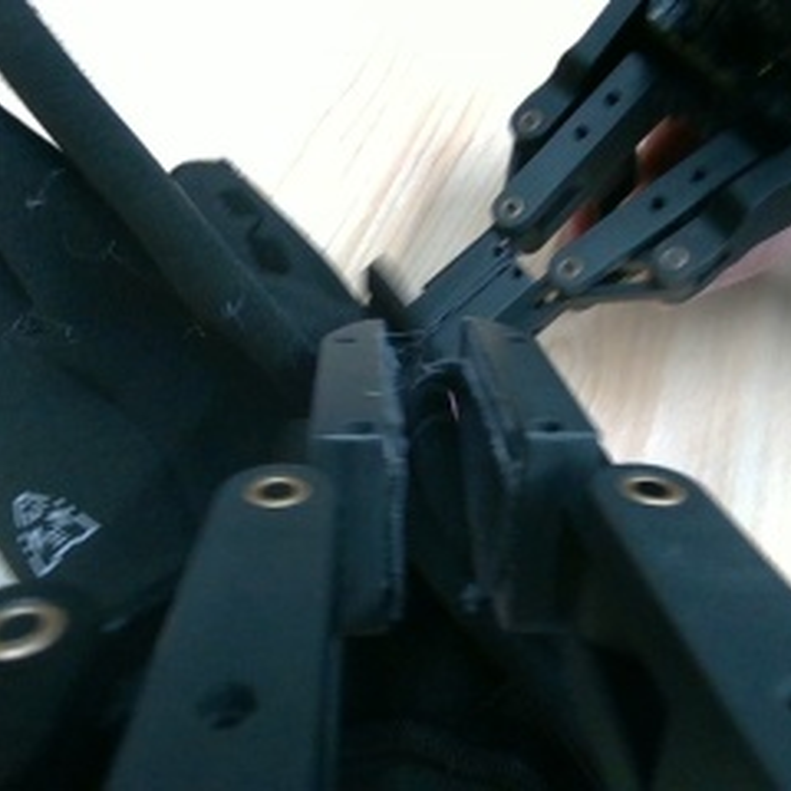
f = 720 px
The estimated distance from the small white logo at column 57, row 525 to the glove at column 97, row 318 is five centimetres.
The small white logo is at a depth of fourteen centimetres.
